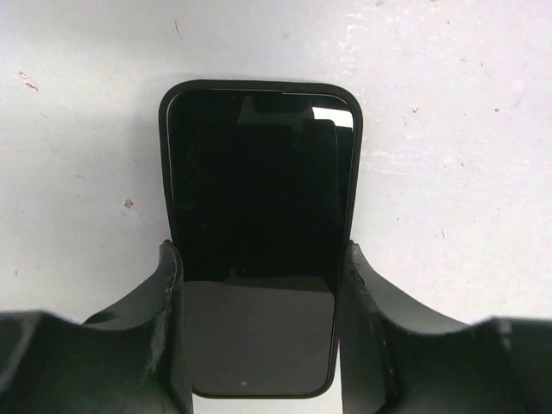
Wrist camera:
How wide is the black phone where the fingers would close on it, in centimetres? Use a full sentence. Answer: The breadth of the black phone is about 7.4 centimeters.
What is the depth value of the black phone, in centimetres? Use a full sentence. Answer: The black phone lies at roughly 12.9 centimeters from the camera.
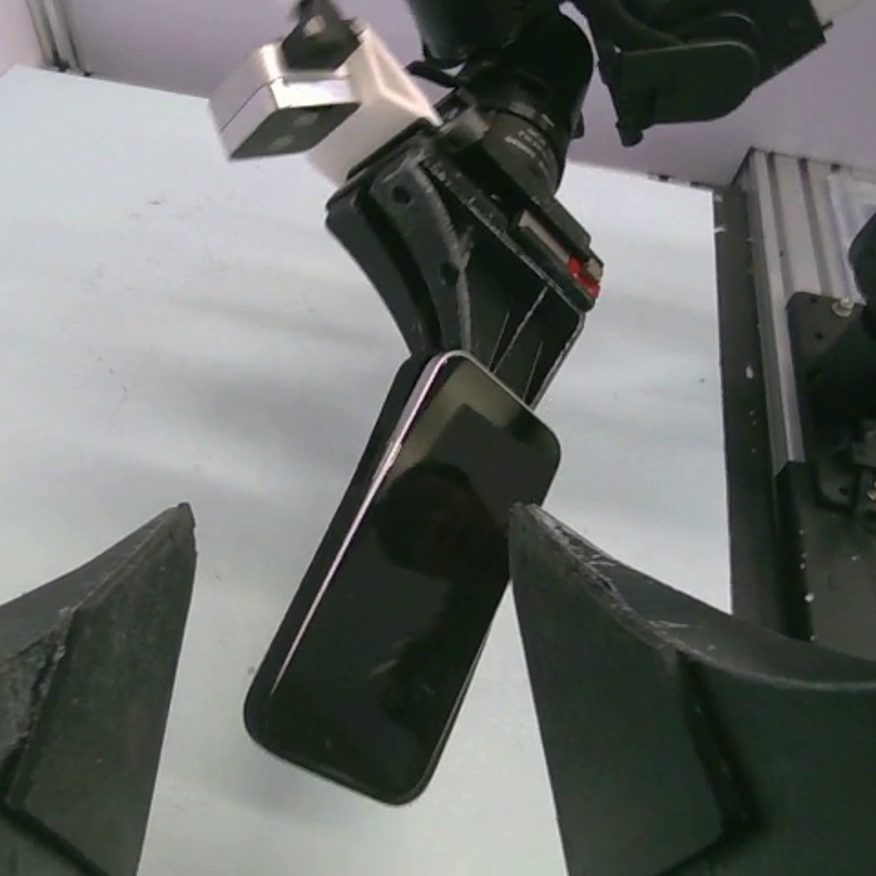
What is the depth value of the phone, in centimetres? Use a full sentence. Answer: The phone lies at roughly 22.1 centimeters from the camera.
